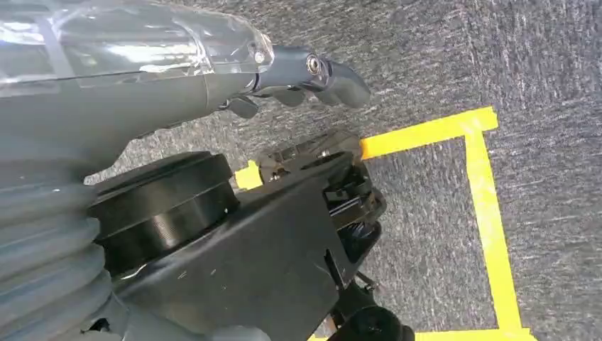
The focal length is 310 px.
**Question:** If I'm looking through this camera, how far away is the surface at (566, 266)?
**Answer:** Around 0.612 m

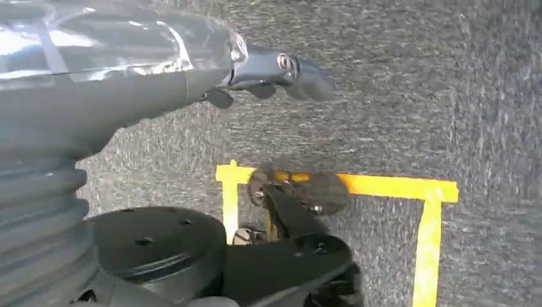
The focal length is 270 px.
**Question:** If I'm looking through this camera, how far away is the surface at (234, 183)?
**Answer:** Around 0.681 m

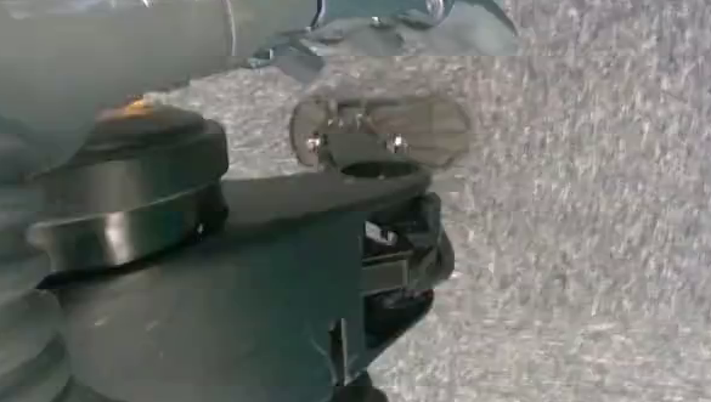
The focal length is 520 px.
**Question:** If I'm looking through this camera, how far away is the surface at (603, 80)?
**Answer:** Around 0.590 m

